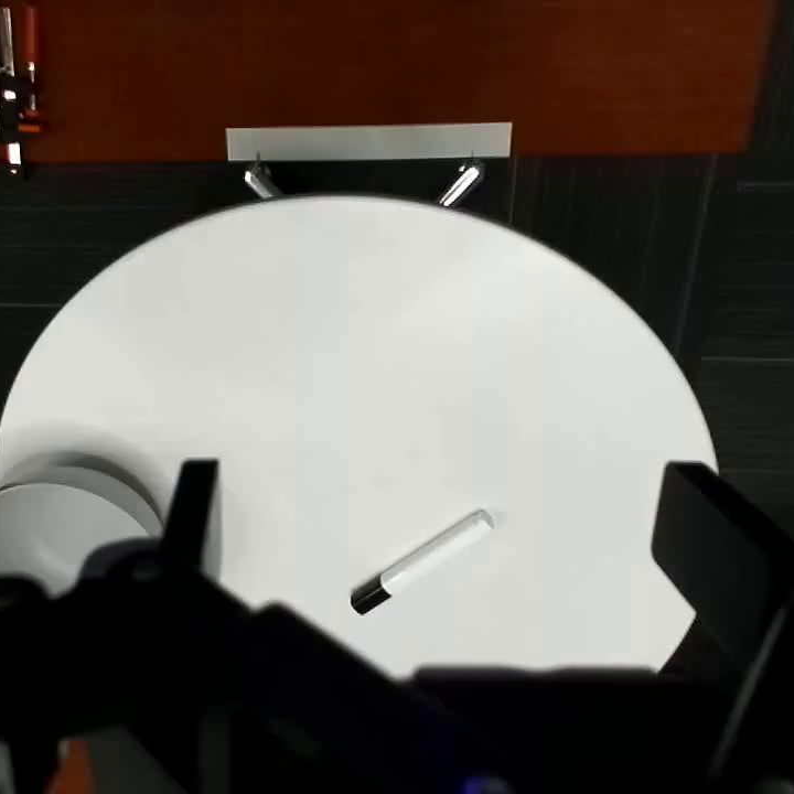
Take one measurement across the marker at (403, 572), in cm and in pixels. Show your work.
Actual size ≈ 14.0 cm
Endpoints: (352, 606), (490, 515)
Size in the image = √((490 − 352)² + (606 − 515)²) = 165 px
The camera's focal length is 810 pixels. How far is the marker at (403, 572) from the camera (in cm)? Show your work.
Depth = focal length × actual size / size in the image = 810 × 14.0 / 165 = 68.7 cm
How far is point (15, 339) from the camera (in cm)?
152.1
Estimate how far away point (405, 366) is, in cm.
60.6
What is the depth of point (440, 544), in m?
0.662
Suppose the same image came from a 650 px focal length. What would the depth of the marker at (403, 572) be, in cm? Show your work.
Depth = focal length × actual size / size in the image = 650 × 14.0 / 165 = 55.2 cm
